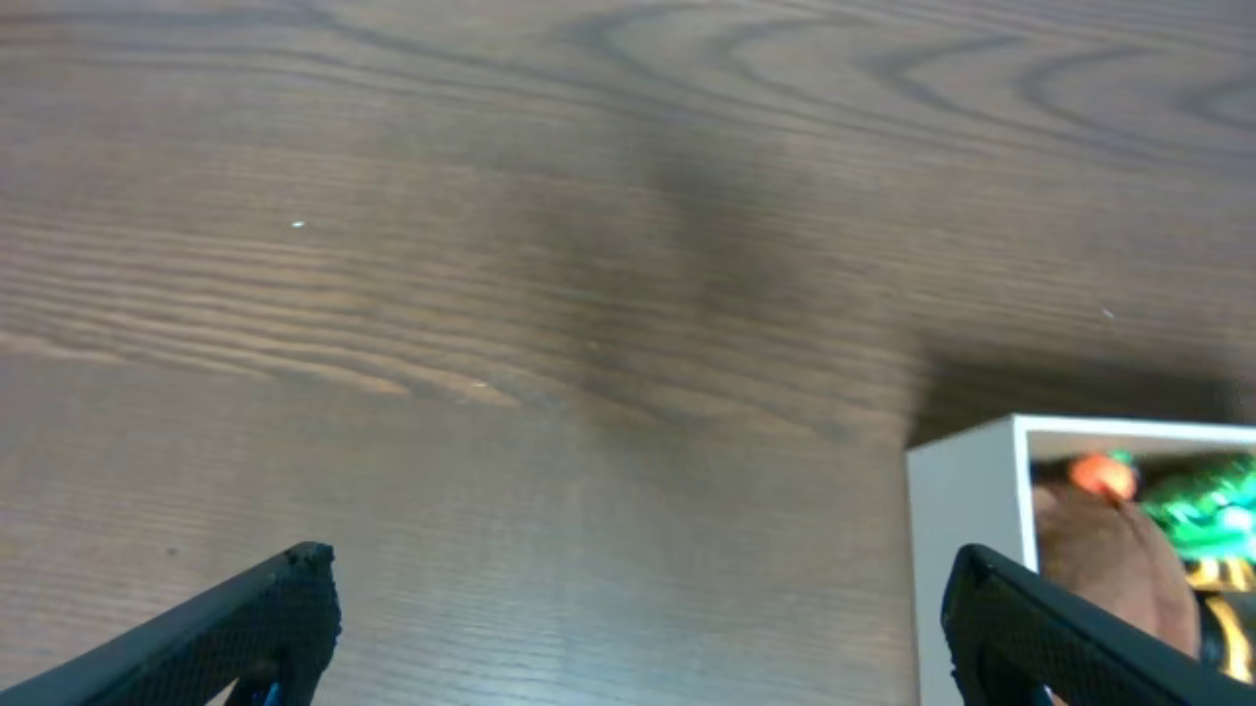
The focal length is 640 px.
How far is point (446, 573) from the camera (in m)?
0.318
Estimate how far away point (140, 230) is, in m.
0.368
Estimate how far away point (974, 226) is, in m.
0.383
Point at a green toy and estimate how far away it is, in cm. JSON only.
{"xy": [1202, 506], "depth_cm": 26.0}
